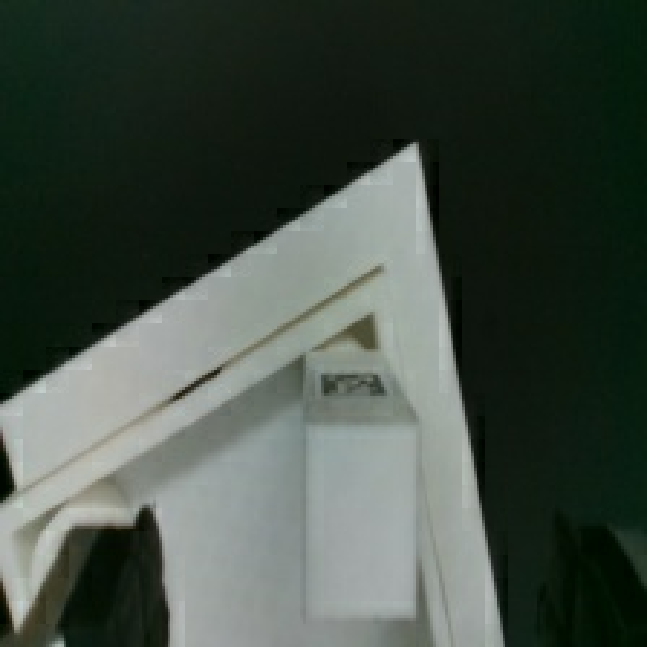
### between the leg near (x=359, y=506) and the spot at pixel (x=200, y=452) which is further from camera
I'd go with the spot at pixel (x=200, y=452).

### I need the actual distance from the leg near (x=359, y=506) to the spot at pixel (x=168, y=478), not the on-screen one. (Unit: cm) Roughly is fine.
I'd say 12 centimeters.

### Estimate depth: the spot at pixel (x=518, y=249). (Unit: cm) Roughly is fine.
21 centimeters from the camera.

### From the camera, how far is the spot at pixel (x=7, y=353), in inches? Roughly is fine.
8 inches or so.

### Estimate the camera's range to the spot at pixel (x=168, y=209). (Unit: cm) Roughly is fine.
I'd say 20 centimeters.

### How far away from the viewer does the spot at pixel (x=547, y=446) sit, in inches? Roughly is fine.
Close to 8 inches.

